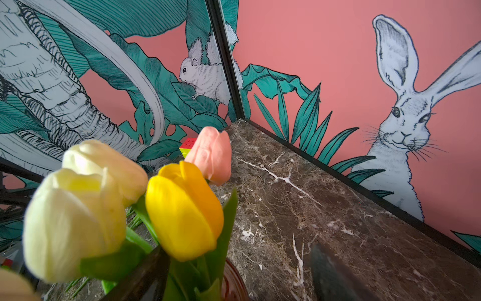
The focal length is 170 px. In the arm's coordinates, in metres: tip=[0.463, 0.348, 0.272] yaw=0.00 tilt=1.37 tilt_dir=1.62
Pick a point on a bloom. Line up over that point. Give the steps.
Bloom: pixel (211, 152)
Where the gripper would land: below the picture
Gap right in the picture ~ -0.014 m
Gap up in the picture ~ 0.048 m
Picture right, in the arm's axes = (cos(yaw), sin(yaw)) = (cos(0.00), sin(0.00)) = (1.000, 0.000)
Picture up, in the arm's axes = (-sin(yaw), cos(yaw)) = (0.000, 1.000)
Move = gap right * picture right + gap up * picture up = -0.014 * (1.000, 0.000) + 0.048 * (0.000, 1.000) = (-0.014, 0.048) m
New position = tip + move = (0.463, 0.348) + (-0.014, 0.048) = (0.449, 0.396) m
Length of the move = sqrt((-0.014)**2 + 0.048**2) = 0.050 m
Lined up already (within 0.02 m)? 0.050 >= 0.02, so no
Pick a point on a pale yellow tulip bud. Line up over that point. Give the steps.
Pale yellow tulip bud: pixel (91, 156)
Where the gripper would land: below the picture
Gap right in the picture ~ -0.068 m
Gap up in the picture ~ 0.024 m
Picture right, in the arm's axes = (cos(yaw), sin(yaw)) = (cos(0.00), sin(0.00)) = (1.000, 0.000)
Picture up, in the arm's axes = (-sin(yaw), cos(yaw)) = (0.000, 1.000)
Move = gap right * picture right + gap up * picture up = -0.068 * (1.000, 0.000) + 0.024 * (0.000, 1.000) = (-0.068, 0.024) m
New position = tip + move = (0.463, 0.348) + (-0.068, 0.024) = (0.395, 0.372) m
Length of the move = sqrt((-0.068)**2 + 0.024**2) = 0.072 m
Lined up already (within 0.02 m)? 0.072 >= 0.02, so no
